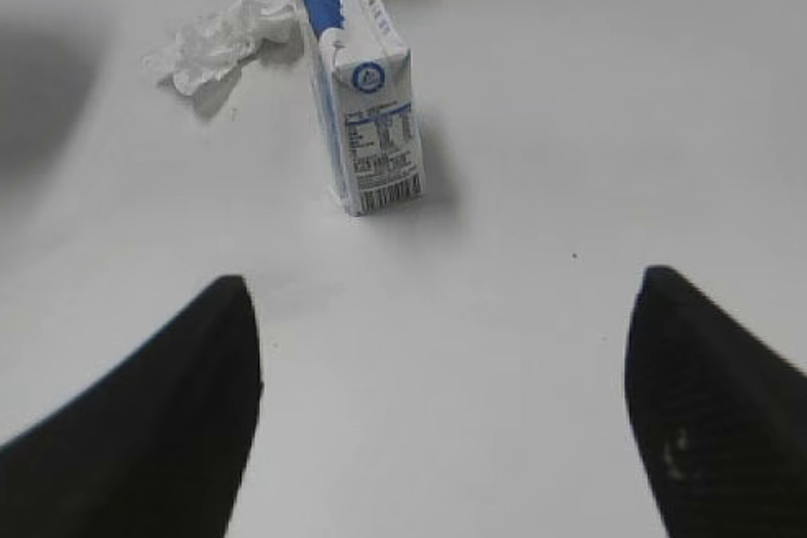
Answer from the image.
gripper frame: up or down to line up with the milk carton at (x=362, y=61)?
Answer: down
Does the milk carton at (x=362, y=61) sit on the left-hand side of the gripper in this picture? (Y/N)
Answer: Y
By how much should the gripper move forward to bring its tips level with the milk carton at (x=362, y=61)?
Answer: about 213 millimeters
